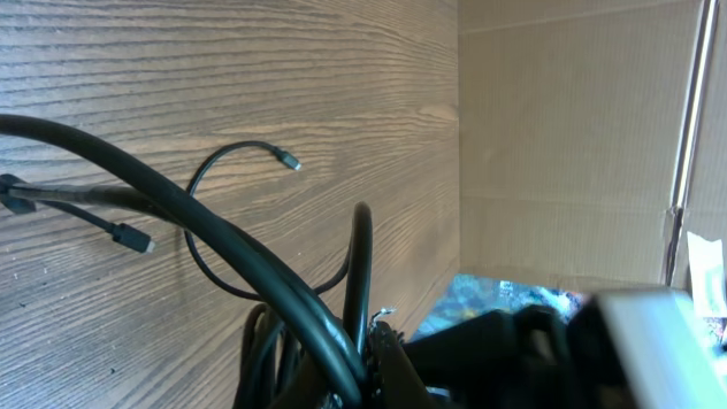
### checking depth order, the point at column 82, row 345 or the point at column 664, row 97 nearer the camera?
point at column 82, row 345

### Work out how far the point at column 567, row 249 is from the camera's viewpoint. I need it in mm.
864

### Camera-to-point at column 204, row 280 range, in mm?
309

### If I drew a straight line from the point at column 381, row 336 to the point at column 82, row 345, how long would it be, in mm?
245

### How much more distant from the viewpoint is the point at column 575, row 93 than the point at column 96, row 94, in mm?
546

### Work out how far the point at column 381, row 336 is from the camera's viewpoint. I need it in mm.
80

